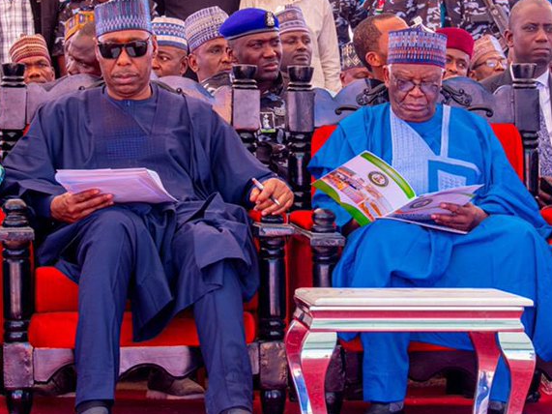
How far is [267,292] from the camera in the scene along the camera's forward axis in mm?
4883

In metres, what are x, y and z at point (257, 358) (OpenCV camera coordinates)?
(-0.07, 0.56, 4.81)

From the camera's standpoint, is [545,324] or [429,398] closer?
[545,324]

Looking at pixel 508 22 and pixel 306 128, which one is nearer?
pixel 306 128

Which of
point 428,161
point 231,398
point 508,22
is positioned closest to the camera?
point 231,398

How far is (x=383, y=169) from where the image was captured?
198 inches

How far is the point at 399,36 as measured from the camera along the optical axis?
17.4 feet

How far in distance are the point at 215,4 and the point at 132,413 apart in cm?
331

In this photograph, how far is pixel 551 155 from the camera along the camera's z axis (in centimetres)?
640

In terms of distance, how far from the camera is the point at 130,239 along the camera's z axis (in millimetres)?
4723

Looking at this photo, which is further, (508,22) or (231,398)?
(508,22)

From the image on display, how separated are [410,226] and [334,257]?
1.02 ft

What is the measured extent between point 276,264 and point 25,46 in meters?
2.71

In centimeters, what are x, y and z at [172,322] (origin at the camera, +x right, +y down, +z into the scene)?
(-37, 42, 476)

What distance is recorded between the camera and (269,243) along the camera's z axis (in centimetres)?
482

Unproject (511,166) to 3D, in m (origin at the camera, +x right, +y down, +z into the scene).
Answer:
(0.99, -0.17, 5.44)

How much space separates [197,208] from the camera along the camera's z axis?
5.06 m

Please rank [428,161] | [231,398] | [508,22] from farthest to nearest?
[508,22] > [428,161] > [231,398]

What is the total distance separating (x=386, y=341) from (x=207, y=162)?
1.10 meters

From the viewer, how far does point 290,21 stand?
694 centimetres

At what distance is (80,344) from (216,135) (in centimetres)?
115

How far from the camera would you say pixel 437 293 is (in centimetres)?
404

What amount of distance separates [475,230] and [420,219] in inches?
8.6
